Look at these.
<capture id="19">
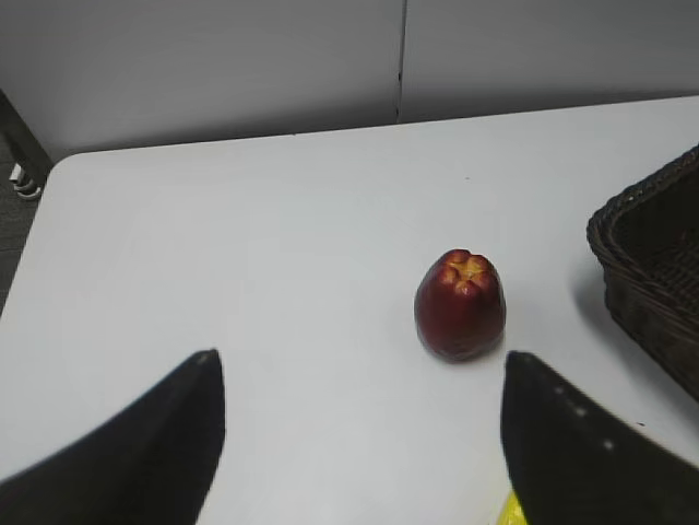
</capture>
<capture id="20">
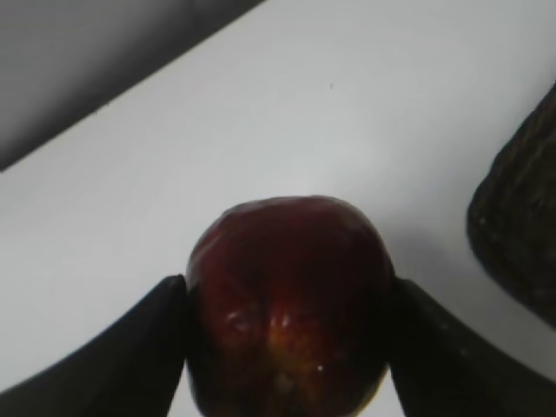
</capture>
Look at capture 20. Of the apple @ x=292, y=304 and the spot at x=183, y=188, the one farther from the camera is the spot at x=183, y=188.
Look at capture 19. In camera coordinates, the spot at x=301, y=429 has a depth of 41cm.
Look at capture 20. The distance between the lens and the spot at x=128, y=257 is 37cm.
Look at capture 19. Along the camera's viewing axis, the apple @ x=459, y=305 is 39cm out.
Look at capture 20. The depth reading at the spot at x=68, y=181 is 39cm.
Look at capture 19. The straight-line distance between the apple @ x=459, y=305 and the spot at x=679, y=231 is 23cm.
